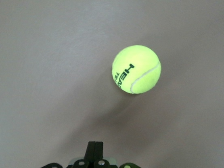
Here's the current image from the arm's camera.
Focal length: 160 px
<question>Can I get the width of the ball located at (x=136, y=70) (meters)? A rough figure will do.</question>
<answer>Best guess: 0.06 m.</answer>
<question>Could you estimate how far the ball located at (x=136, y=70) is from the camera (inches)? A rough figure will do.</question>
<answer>Estimated at 7 in.</answer>
